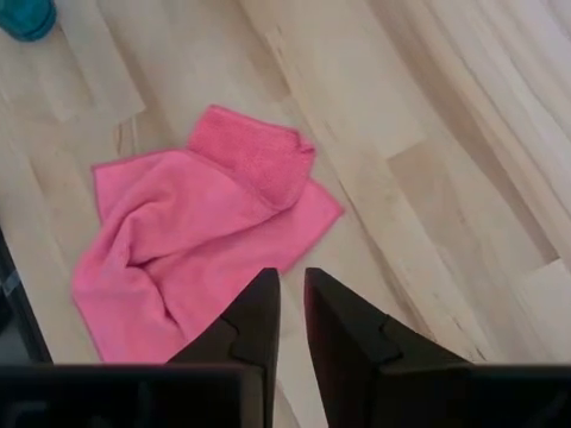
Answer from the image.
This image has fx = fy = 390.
Question: distance from camera to the point at column 30, row 335? I need it in cm.
Answer: 36.5 cm.

Question: How far does the point at column 501, row 320 lie from the point of view of this shot? I need it in cm.
Answer: 35.2 cm.

Question: how far away is the point at column 359, row 251 from the camera in this shot
I need it in cm.
Answer: 36.4 cm.

Question: I need to know: is the point at column 388, row 82 over 30 cm from the camera?
Answer: Yes.

Question: If you measured straight from the point at column 5, row 146 to the point at column 540, row 381 with a ruler, what would you get? I need it in cm.
Answer: 49.1 cm.

